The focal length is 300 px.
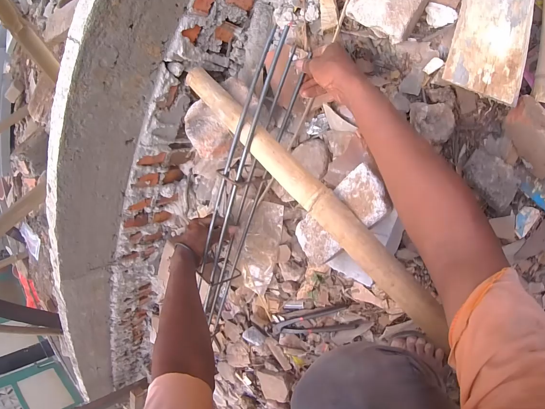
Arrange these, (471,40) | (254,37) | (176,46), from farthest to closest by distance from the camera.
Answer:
(254,37)
(176,46)
(471,40)

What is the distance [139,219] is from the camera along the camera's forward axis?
2.263ft

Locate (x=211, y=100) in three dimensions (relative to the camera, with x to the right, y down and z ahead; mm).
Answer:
(-109, -178, 483)

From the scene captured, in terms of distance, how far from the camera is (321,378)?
23.6 centimetres

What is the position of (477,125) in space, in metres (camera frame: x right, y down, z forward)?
(0.322, -0.118, 0.372)

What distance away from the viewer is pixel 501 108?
1.128 ft

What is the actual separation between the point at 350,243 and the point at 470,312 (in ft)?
0.656

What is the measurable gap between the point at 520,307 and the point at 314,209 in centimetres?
28.4

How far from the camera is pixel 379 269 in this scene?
358 mm

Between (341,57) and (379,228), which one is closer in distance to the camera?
(341,57)

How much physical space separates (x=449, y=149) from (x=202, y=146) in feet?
1.370

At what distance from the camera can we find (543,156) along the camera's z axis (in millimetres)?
282

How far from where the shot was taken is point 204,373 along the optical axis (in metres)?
0.351

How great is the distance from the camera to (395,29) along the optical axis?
34.2 centimetres

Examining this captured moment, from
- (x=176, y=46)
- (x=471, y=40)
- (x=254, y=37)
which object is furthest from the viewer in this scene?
(x=254, y=37)

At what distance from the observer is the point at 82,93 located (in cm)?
37.7

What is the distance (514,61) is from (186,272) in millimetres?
613

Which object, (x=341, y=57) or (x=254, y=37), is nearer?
(x=341, y=57)

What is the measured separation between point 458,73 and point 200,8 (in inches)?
17.54

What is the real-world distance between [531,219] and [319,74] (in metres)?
0.430

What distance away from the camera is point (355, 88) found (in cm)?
34.6

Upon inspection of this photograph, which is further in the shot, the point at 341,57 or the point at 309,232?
the point at 309,232

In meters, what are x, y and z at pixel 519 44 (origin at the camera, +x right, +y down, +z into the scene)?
(0.332, -0.208, 0.246)
